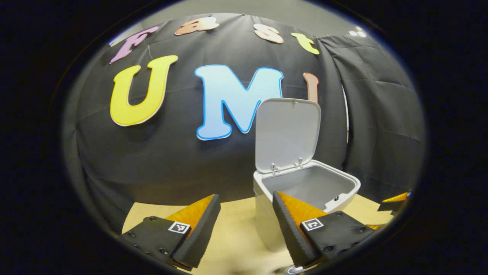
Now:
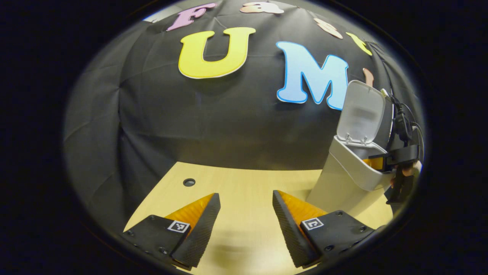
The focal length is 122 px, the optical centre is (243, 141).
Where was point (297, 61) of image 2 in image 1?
[217, 87]
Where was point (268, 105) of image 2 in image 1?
[191, 144]
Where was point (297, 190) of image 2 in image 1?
[247, 220]
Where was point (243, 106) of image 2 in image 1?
[167, 149]
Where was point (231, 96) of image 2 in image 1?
[155, 140]
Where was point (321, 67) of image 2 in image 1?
[247, 87]
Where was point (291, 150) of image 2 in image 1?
[230, 182]
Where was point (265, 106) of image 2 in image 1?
[188, 146]
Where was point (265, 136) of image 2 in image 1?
[197, 175]
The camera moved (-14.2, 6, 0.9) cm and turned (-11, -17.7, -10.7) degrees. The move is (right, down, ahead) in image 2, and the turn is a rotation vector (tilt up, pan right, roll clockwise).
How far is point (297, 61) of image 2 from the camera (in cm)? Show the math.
In image 1: (217, 87)
Lens distortion: too large to triangulate
Estimated depth ≈ 34.5 cm
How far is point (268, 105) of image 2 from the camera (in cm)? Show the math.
In image 1: (191, 144)
Lens distortion: too large to triangulate
Estimated depth ≈ 43.0 cm
